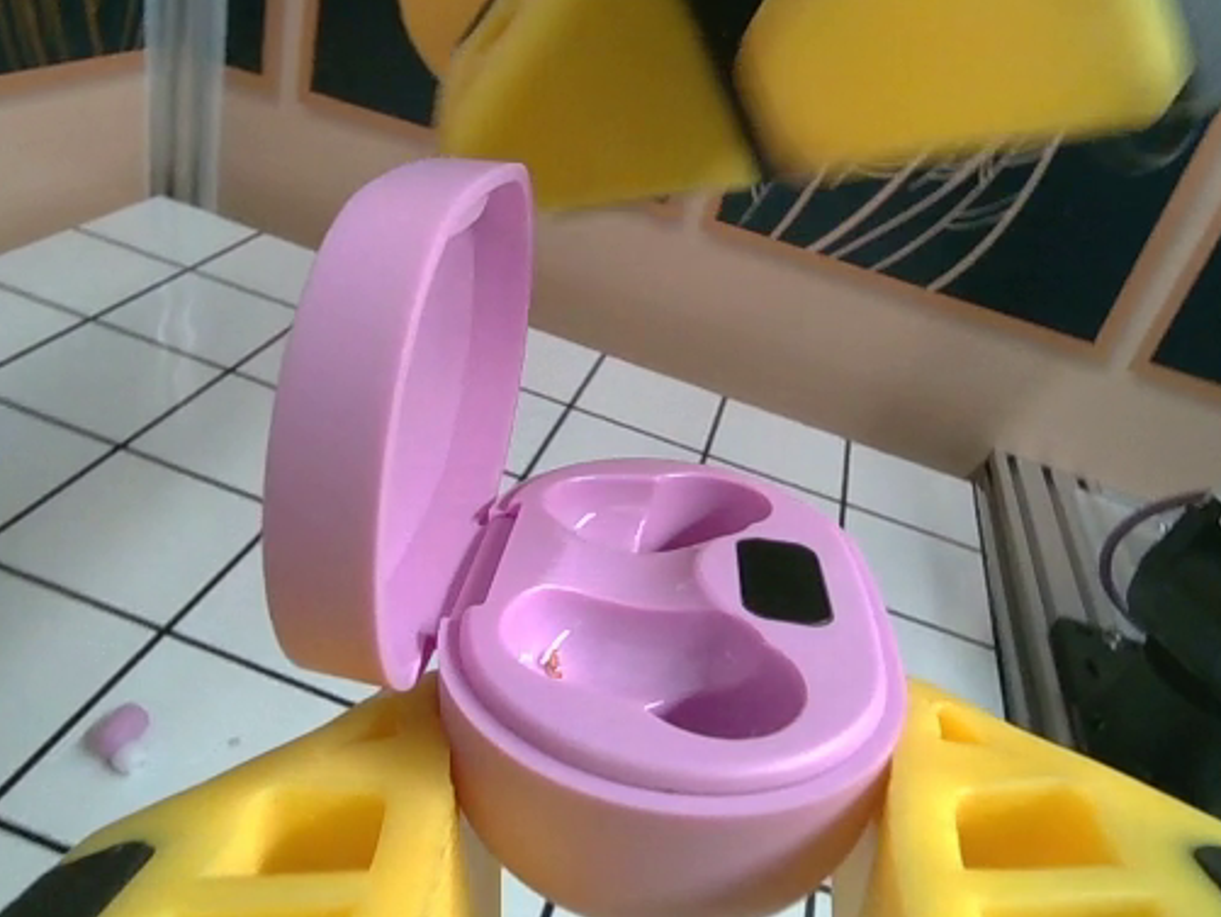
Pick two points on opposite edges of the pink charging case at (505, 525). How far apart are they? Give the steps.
Physical size ≈ 5.8 cm
Edge pixels: (303, 296), (821, 881)
Size in the image = √((821 - 303)² + (881 - 296)²) = 781 px
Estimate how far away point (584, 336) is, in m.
0.824
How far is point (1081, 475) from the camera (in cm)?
78.5
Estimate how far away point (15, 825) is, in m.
0.336
